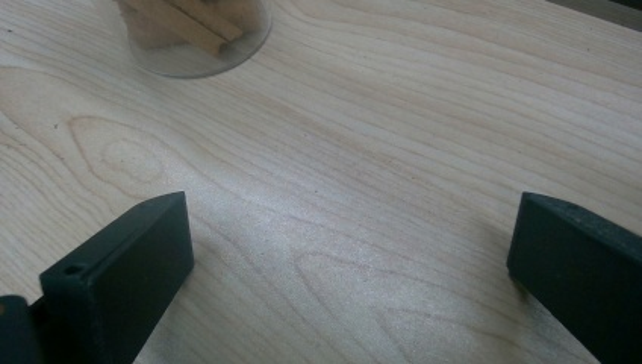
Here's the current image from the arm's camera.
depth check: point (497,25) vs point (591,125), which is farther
point (497,25)
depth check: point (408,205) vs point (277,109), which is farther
point (277,109)
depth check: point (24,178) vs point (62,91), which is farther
point (62,91)
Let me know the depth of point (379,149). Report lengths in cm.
13.5 cm
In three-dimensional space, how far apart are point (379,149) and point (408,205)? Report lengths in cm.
2.7 cm
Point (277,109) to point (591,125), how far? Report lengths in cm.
13.5 cm
